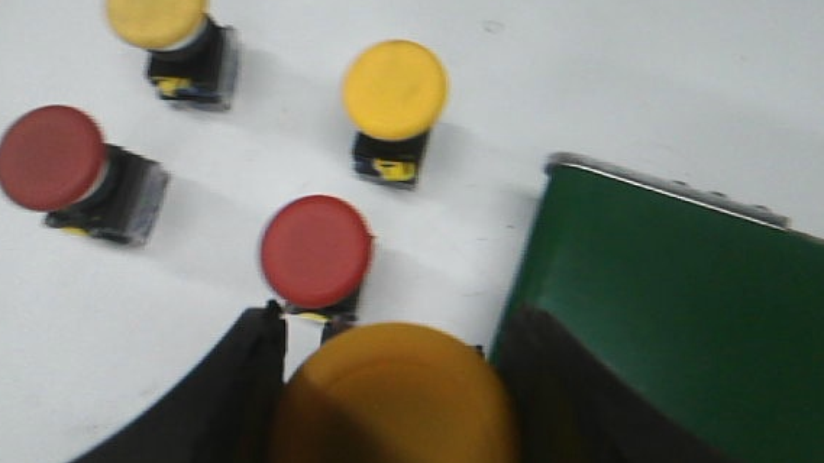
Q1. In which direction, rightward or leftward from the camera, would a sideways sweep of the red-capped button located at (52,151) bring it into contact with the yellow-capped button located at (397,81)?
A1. rightward

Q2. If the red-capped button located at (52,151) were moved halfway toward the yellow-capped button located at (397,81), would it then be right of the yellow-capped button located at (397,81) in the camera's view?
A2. no

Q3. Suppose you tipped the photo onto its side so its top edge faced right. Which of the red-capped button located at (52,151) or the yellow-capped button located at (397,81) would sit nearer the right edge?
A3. the yellow-capped button

